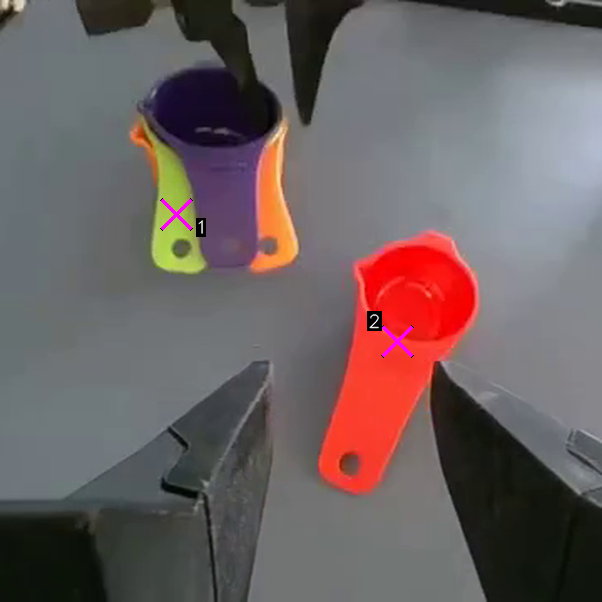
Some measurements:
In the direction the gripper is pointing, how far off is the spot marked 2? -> About 15.5 centimetres along the axis.
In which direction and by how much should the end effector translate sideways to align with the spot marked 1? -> Roughly 8.9 centimetres to the left.
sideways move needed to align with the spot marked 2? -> Roughly 3.0 centimetres to the right.
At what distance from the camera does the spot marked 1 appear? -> It's roughly 30.4 centimetres from the lens.
